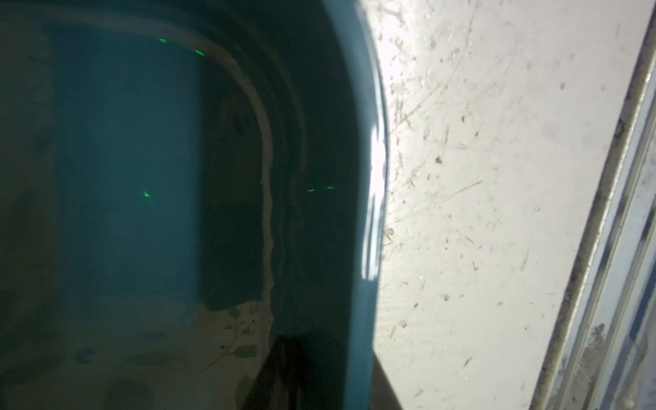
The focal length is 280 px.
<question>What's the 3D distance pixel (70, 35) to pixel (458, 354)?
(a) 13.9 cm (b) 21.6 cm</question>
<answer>b</answer>
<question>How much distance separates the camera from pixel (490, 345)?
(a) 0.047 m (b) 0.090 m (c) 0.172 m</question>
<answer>c</answer>
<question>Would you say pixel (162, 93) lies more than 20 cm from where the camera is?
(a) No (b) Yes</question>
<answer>a</answer>
